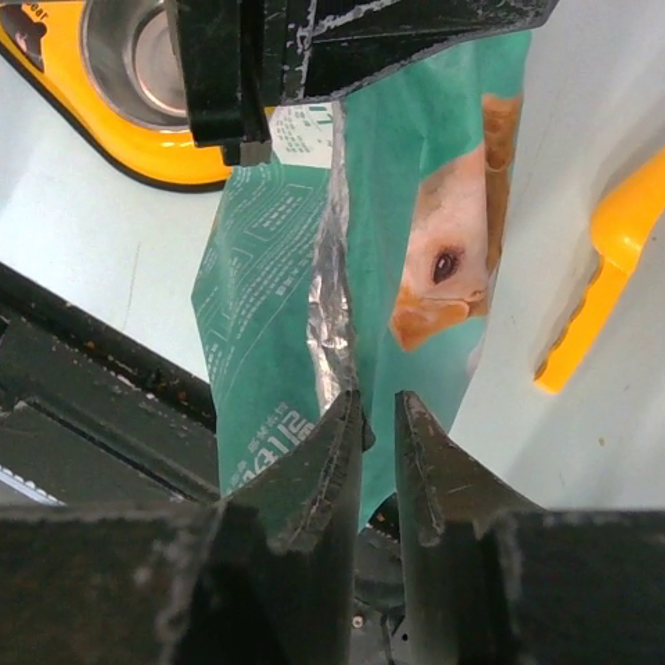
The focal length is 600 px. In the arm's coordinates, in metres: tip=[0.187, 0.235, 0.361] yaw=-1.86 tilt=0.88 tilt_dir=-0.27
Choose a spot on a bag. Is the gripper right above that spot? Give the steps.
Bag: pixel (348, 266)
Spot straight below the gripper: (390, 355)
Error right in the picture ≈ -0.008 m
Error up in the picture ≈ 0.035 m
Picture right, in the arm's axes = (cos(yaw), sin(yaw)) = (cos(-1.86), sin(-1.86)) = (-0.285, -0.958)
Picture up, in the arm's axes = (-sin(yaw), cos(yaw)) = (0.958, -0.285)
Move = error right × picture right + error up × picture up = -0.008 × (-0.285, -0.958) + 0.035 × (0.958, -0.285) = (0.036, -0.002) m
New position = tip + move = (0.187, 0.235) + (0.036, -0.002) = (0.223, 0.233) m
Length of the move = √(0.036² + (-0.002)²) = 0.036 m
Lined up (within 0.02 m)? 0.036 ≥ 0.02, so no
